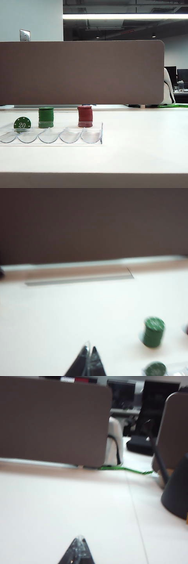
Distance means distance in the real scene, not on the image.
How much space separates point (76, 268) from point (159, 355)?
1.565 feet

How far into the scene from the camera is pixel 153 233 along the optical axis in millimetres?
688

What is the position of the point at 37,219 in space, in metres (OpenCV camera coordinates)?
(-0.191, -0.211, 0.623)

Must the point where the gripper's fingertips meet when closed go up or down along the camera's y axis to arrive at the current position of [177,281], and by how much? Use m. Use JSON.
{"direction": "up", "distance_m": 0.039}

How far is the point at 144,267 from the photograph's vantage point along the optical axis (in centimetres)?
71.2

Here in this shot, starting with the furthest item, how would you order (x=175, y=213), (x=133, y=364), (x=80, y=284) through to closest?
(x=175, y=213) → (x=80, y=284) → (x=133, y=364)

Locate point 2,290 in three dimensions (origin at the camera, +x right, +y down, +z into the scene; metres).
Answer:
(-0.291, 0.026, 0.591)

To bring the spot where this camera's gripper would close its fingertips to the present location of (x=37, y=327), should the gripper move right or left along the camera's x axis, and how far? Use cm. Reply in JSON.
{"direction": "left", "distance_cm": 12.9}

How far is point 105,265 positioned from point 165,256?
0.854 feet

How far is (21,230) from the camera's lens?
0.64 metres

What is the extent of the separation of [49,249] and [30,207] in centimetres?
15.5

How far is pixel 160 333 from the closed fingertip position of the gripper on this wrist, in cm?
28.2

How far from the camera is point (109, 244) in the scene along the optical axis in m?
0.69

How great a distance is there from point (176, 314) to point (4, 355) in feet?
1.32

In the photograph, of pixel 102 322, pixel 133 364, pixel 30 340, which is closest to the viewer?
pixel 133 364

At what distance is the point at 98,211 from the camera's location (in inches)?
24.66

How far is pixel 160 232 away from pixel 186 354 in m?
0.49

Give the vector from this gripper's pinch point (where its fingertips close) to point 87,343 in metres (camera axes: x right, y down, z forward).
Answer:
(-0.010, 0.092, 0.285)

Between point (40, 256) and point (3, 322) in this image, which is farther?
point (40, 256)

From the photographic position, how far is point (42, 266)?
74.4 cm

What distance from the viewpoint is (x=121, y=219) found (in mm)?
648

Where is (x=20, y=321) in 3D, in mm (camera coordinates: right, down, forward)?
(-180, 97, 453)

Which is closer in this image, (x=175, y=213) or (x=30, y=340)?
(x=30, y=340)

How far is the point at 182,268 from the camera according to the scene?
693mm

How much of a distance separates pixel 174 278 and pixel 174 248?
0.571 feet

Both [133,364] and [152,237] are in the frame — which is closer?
[133,364]

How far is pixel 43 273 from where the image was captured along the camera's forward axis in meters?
0.69
